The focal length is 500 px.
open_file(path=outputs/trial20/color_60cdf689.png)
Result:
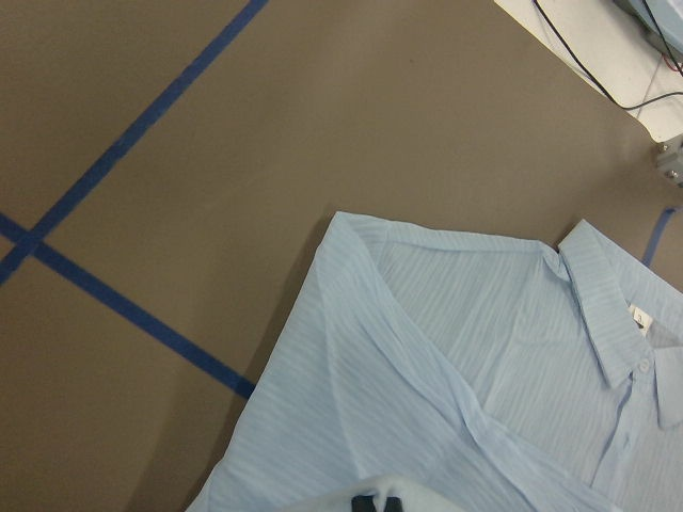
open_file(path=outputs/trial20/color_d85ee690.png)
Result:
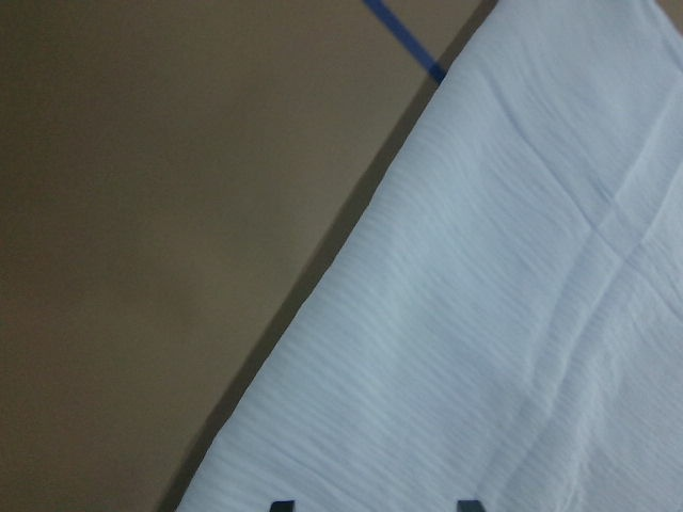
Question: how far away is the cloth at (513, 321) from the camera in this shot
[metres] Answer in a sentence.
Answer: The distance from the camera to the cloth at (513, 321) is 0.303 metres.

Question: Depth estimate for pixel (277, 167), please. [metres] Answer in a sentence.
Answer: Seen from the camera, pixel (277, 167) lies at a depth of 0.248 metres.

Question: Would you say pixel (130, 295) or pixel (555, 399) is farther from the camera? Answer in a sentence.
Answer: Between pixel (130, 295) and pixel (555, 399), the one lying at greater depth is pixel (555, 399).

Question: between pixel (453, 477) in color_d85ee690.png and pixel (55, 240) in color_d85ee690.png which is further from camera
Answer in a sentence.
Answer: Comparing how far pixel (453, 477) in color_d85ee690.png and pixel (55, 240) in color_d85ee690.png are from the camera, the farther is pixel (453, 477) in color_d85ee690.png.

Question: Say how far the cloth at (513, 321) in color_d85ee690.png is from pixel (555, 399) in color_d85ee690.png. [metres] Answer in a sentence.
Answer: The distance of the cloth at (513, 321) in color_d85ee690.png from pixel (555, 399) in color_d85ee690.png is about 0.060 metres.

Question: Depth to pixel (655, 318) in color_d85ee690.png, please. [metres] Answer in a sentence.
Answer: From the lens, pixel (655, 318) in color_d85ee690.png is about 0.357 metres away.

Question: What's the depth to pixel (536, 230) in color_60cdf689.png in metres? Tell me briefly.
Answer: Pixel (536, 230) in color_60cdf689.png is at a depth of 0.416 metres.

